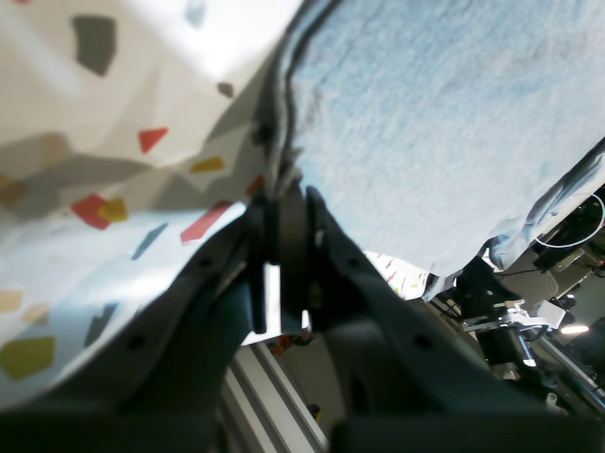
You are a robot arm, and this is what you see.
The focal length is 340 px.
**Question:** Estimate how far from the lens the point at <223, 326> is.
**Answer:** 8.3 cm.

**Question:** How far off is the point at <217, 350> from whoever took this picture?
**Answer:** 8.1 cm.

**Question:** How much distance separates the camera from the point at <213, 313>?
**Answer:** 7.7 cm.

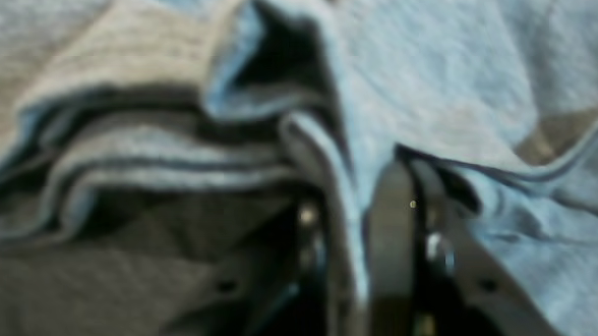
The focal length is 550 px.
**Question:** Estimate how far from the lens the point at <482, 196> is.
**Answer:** 17.6 cm.

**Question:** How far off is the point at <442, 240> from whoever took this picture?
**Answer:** 9.2 cm.

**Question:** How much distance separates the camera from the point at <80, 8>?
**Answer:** 15.1 cm.

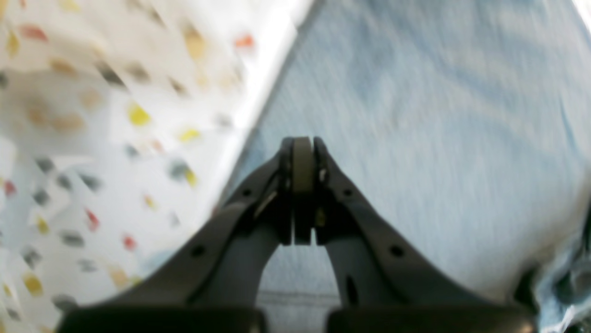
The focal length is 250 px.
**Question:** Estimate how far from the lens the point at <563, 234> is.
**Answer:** 31.5 cm.

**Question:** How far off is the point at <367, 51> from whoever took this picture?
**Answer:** 15.5 cm.

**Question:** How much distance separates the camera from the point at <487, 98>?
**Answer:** 20.0 cm.

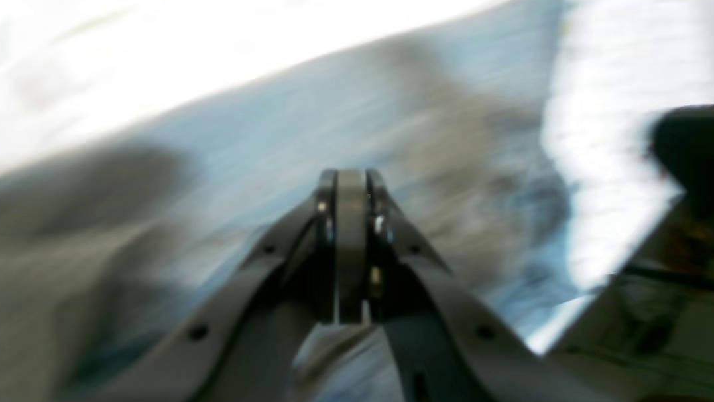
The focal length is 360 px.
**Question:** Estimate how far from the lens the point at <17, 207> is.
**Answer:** 13.0 cm.

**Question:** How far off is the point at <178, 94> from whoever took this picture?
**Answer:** 15.5 cm.

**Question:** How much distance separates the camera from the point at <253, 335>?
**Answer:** 6.9 cm.

